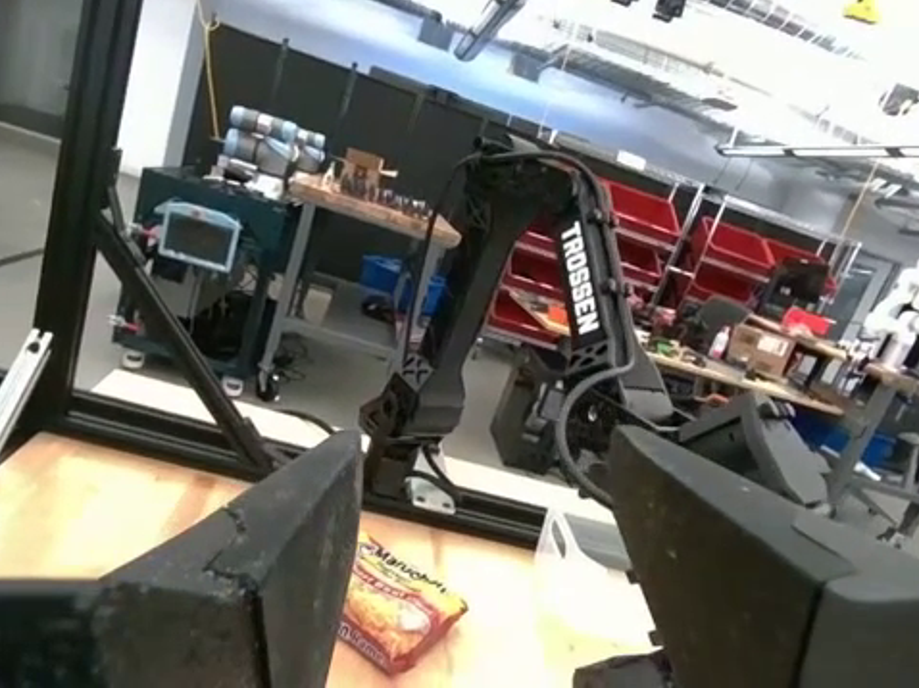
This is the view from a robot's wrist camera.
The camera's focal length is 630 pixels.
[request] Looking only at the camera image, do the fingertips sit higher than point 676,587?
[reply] Yes.
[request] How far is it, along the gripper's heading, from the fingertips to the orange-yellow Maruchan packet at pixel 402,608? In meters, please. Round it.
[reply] 0.29m or so.
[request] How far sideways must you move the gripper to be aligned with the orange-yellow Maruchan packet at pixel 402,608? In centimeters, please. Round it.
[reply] About 3cm left, I think.
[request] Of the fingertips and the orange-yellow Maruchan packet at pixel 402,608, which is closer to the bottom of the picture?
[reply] The orange-yellow Maruchan packet at pixel 402,608 is closer to the bottom edge than the fingertips.
